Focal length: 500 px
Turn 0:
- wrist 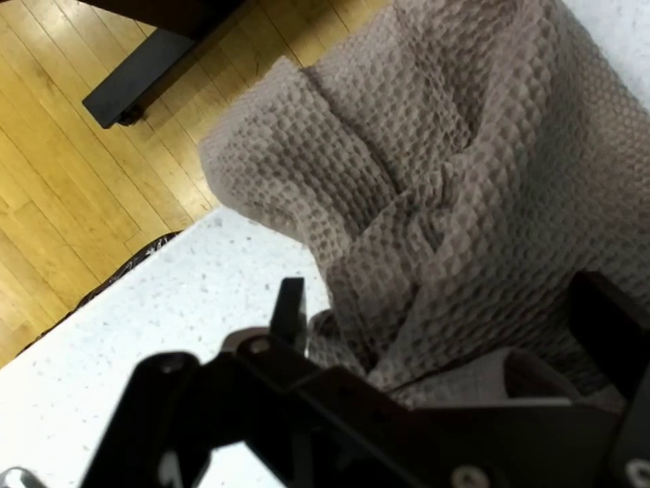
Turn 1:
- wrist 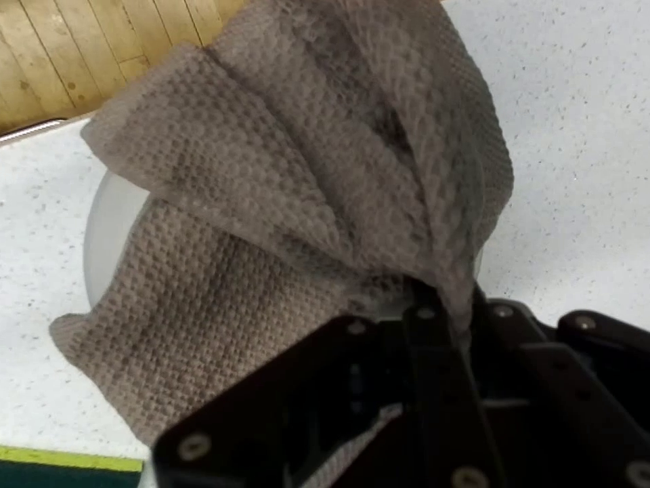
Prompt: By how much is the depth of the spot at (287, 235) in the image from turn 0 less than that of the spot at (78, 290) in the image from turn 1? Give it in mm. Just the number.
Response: 125

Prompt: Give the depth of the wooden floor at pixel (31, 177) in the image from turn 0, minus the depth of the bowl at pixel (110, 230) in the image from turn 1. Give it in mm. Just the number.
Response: 951

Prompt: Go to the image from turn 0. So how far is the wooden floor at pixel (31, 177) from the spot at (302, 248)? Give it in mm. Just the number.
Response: 1175

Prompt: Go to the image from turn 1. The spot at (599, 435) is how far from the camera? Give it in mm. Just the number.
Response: 77

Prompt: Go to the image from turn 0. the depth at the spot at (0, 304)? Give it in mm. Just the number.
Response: 1263

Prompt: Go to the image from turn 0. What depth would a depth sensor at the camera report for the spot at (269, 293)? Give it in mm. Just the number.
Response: 212

